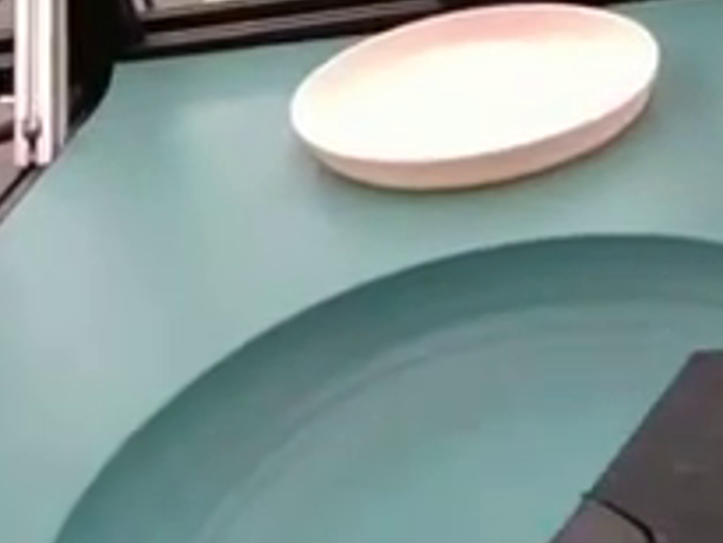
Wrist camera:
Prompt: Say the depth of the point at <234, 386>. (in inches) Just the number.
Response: 14.3

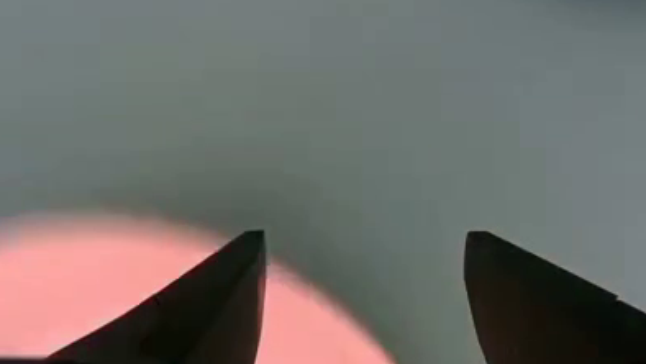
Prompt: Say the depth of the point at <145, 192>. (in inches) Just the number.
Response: 6.4

